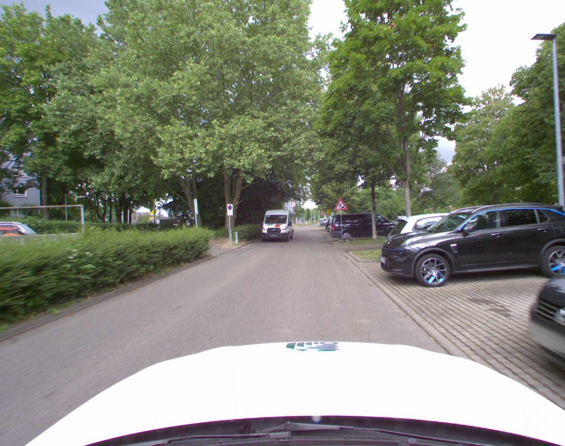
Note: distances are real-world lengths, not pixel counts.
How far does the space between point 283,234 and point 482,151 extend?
2666cm

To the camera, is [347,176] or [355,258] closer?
[355,258]

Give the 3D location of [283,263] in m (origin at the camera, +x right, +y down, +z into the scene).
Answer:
(0.09, 1.44, 11.72)

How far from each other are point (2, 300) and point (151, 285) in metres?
3.75

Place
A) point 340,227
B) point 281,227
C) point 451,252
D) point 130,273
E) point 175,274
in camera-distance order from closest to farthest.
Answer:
1. point 451,252
2. point 130,273
3. point 175,274
4. point 340,227
5. point 281,227

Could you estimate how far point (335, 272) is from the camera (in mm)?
9406

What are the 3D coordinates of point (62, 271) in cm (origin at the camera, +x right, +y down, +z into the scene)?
(-367, 80, 579)

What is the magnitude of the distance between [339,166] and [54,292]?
13.8 meters

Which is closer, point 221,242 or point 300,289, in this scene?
point 300,289

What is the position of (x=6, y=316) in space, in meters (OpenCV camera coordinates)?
(-3.89, 1.32, 4.96)

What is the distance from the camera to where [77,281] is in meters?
6.24

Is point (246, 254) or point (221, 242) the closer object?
point (246, 254)

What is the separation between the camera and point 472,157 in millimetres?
35821

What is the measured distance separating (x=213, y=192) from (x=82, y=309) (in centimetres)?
2520

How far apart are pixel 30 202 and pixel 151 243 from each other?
47787 mm

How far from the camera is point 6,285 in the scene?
188 inches

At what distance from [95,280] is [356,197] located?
136ft

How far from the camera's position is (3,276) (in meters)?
4.82

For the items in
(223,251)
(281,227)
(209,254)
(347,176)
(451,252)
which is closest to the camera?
(451,252)

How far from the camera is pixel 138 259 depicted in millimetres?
8241

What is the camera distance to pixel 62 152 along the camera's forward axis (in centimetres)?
2807

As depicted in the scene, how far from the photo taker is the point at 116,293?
7190mm

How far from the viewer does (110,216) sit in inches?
2534
